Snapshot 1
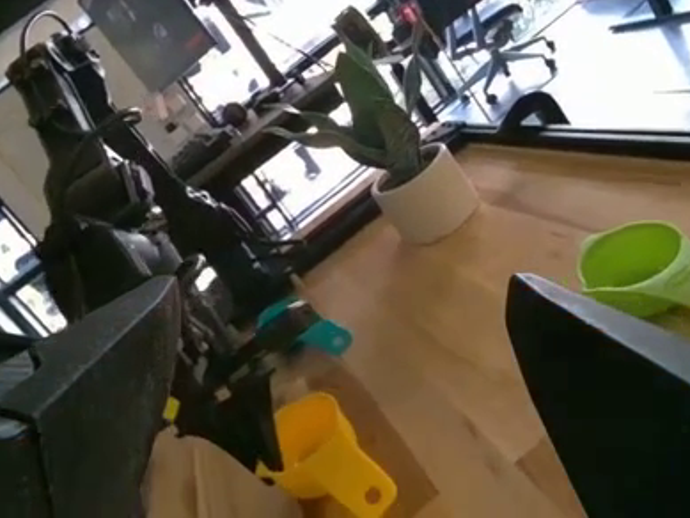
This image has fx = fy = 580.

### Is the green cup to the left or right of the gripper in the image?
right

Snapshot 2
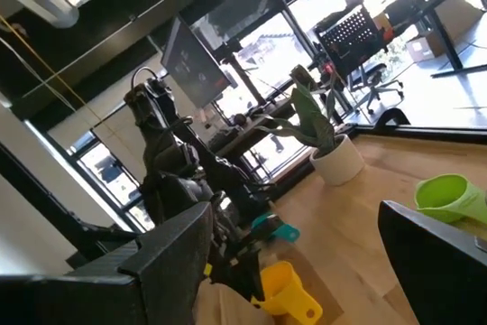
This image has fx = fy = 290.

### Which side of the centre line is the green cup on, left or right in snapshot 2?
right

